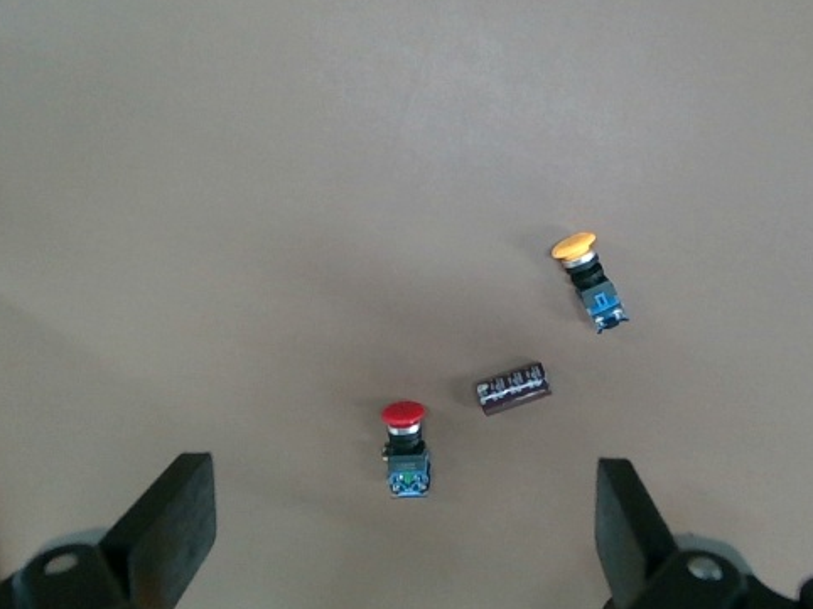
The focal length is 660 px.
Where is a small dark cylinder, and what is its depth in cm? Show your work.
Pixel: (511, 385)
Opposite edges: (478, 399), (545, 377)
Apparent size = √((545 − 478)² + (399 − 377)²) = 71 px
Actual size ≈ 6.1 cm
Depth = focal length × actual size / apparent size = 660 × 6.1 / 71 = 56.7 cm
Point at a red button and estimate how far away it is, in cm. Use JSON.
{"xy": [402, 449], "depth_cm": 57.1}
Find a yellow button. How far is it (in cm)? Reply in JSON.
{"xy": [591, 279], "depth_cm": 54.0}
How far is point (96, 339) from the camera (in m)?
0.60
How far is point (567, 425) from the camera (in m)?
0.59
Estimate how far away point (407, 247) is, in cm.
57.8
